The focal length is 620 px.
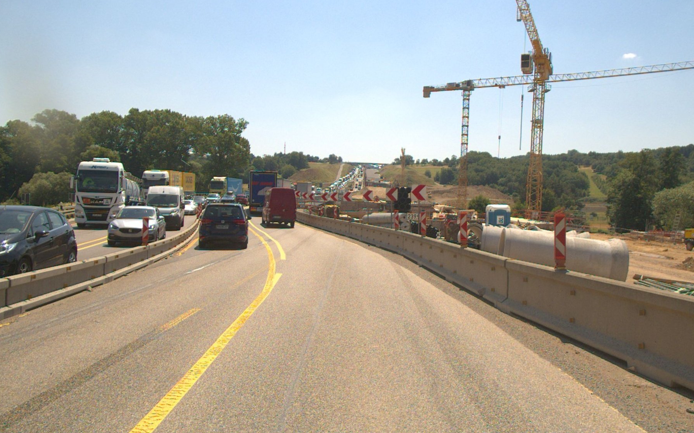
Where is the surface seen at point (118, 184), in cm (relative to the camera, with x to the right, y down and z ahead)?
(-1362, -182, 3742)

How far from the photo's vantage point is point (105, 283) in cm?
1237

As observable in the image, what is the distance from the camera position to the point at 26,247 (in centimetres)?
1142

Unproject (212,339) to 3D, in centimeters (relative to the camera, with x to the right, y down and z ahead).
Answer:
(-161, 140, 752)

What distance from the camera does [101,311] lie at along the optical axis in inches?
362

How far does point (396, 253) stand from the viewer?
2230 centimetres

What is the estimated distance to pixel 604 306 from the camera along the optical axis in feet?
23.3

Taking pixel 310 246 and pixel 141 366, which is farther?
pixel 310 246

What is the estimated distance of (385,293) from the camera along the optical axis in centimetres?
1188

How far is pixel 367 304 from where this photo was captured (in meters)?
10.4

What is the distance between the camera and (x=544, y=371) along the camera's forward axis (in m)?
6.22

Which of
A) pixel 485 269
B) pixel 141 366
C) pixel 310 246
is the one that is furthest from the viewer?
pixel 310 246

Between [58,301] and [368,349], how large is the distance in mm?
5798

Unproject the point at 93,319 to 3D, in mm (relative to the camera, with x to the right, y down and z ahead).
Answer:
(-3451, 1343, 8578)

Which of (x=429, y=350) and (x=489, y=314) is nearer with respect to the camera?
(x=429, y=350)

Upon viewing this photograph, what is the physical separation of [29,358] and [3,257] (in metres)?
5.60

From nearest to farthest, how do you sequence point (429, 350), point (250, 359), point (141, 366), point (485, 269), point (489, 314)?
point (141, 366), point (250, 359), point (429, 350), point (489, 314), point (485, 269)

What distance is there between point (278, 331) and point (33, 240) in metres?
6.37

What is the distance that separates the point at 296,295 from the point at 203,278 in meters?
3.06

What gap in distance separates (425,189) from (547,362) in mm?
14901

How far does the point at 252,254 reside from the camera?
822 inches

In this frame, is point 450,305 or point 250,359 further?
point 450,305

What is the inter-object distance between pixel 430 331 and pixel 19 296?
19.0ft
